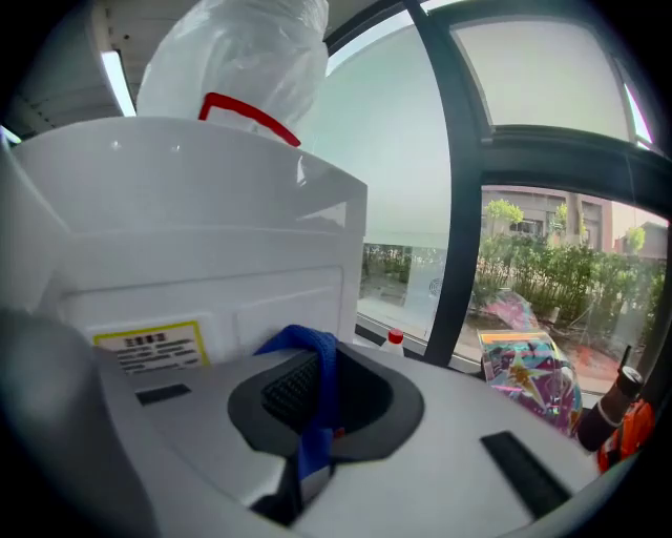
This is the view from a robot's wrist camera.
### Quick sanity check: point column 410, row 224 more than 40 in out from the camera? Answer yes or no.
no

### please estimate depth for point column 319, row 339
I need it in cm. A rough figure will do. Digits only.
10

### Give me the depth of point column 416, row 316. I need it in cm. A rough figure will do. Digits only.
61

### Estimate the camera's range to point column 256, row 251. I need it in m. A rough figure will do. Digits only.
0.08

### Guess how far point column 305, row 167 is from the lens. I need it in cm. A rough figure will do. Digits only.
9

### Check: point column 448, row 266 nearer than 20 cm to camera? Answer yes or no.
no

